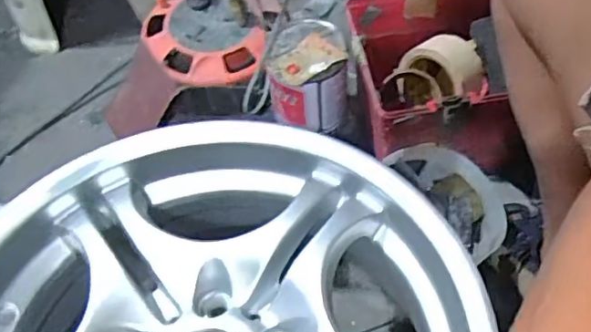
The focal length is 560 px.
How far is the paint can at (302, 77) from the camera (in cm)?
73.3
